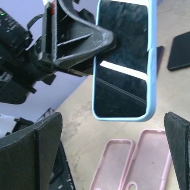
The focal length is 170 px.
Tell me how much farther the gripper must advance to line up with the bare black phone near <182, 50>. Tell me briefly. Approx. 11.8 inches.
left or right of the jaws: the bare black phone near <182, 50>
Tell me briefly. My answer: right.
